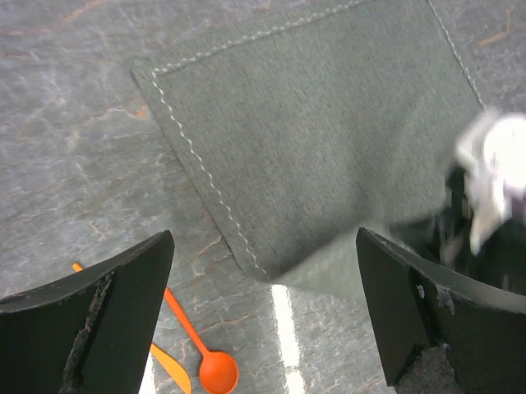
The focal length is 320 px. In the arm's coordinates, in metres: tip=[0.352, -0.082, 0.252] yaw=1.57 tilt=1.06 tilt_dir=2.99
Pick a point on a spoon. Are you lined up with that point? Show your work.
Spoon: pixel (218, 371)
Spot straight below the gripper: (212, 246)
Error right in the image ≈ 0.008 m
Error up in the image ≈ -0.138 m
Image right, in the arm's axes = (cos(yaw), sin(yaw)) = (cos(1.57), sin(1.57)) = (0.001, 1.000)
Image up, in the arm's axes = (-sin(yaw), cos(yaw)) = (-1.000, 0.001)
Move = error right × image right + error up × image up = 0.008 × (0.001, 1.000) + (-0.138) × (-1.000, 0.001) = (0.138, 0.008) m
New position = tip + move = (0.352, -0.082) + (0.138, 0.008) = (0.490, -0.074) m
Distance to move = √(0.138² + 0.008²) = 0.138 m
Lined up (within 0.02 m)? 0.138 ≥ 0.02, so no
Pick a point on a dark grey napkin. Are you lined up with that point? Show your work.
Dark grey napkin: pixel (307, 119)
Spot straight below the gripper: (212, 246)
Error right in the image ≈ 0.122 m
Error up in the image ≈ 0.168 m
Image right, in the arm's axes = (cos(yaw), sin(yaw)) = (cos(1.57), sin(1.57)) = (0.001, 1.000)
Image up, in the arm's axes = (-sin(yaw), cos(yaw)) = (-1.000, 0.001)
Move = error right × image right + error up × image up = 0.122 × (0.001, 1.000) + 0.168 × (-1.000, 0.001) = (-0.168, 0.122) m
New position = tip + move = (0.352, -0.082) + (-0.168, 0.122) = (0.184, 0.040) m
Distance to move = √((-0.168)² + 0.122²) = 0.208 m
Lined up (within 0.02 m)? 0.208 ≥ 0.02, so no
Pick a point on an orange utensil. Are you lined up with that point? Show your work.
Orange utensil: pixel (176, 371)
Spot straight below the gripper: (212, 246)
Error right in the image ≈ -0.037 m
Error up in the image ≈ -0.136 m
Image right, in the arm's axes = (cos(yaw), sin(yaw)) = (cos(1.57), sin(1.57)) = (0.001, 1.000)
Image up, in the arm's axes = (-sin(yaw), cos(yaw)) = (-1.000, 0.001)
Move = error right × image right + error up × image up = -0.037 × (0.001, 1.000) + (-0.136) × (-1.000, 0.001) = (0.136, -0.037) m
New position = tip + move = (0.352, -0.082) + (0.136, -0.037) = (0.488, -0.119) m
Distance to move = √(0.136² + (-0.037)²) = 0.141 m
Lined up (within 0.02 m)? 0.141 ≥ 0.02, so no
